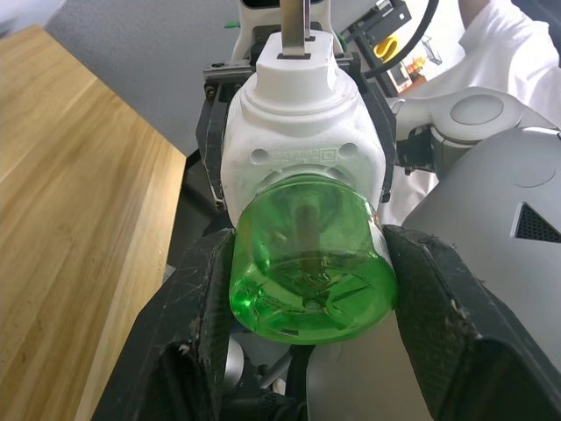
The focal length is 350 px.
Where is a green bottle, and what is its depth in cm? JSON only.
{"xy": [312, 281], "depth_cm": 7.8}
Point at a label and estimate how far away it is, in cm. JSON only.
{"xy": [380, 247], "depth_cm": 8.2}
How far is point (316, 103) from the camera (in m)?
0.088
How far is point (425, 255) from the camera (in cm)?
7.2
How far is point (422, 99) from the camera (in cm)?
31.3
